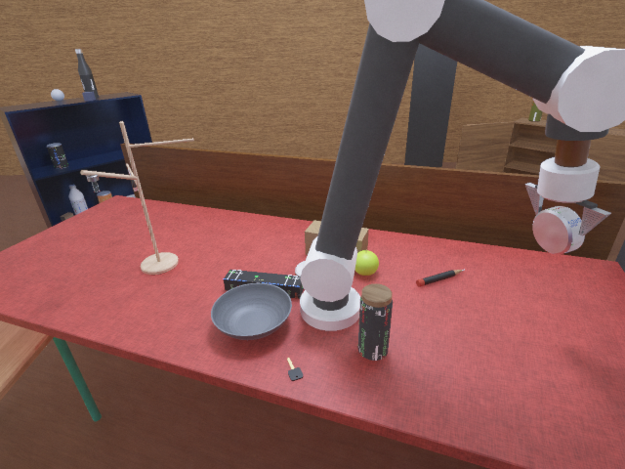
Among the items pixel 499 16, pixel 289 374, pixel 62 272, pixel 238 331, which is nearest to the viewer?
pixel 499 16

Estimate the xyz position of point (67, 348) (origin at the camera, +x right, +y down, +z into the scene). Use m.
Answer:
(-0.791, 0.368, 1.187)

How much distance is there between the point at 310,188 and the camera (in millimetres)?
1345

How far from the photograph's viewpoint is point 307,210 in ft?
4.57

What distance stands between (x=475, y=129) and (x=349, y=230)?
6.206ft

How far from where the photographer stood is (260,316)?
0.85m

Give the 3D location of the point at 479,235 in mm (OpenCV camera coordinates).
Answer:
(555, 5, 1217)

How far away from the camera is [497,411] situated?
2.066 feet

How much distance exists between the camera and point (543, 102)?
0.57 m

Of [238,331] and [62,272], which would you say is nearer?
[238,331]

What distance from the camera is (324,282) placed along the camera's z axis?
2.497 ft

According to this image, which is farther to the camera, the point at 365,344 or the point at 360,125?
the point at 365,344

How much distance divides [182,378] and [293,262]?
82.8 cm

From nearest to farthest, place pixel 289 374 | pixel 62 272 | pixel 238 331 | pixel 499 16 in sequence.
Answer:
pixel 499 16 → pixel 289 374 → pixel 238 331 → pixel 62 272

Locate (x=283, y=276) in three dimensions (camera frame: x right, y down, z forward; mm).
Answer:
(-73, 106, 935)

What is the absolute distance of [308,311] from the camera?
0.82m

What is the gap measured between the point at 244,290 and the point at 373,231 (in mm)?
509

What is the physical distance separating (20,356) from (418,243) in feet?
3.88

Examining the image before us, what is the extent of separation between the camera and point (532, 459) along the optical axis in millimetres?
559

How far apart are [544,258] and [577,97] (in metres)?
0.65

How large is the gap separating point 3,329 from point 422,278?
124.6 centimetres

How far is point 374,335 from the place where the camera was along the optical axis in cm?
69.6

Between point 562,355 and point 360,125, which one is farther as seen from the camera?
point 562,355
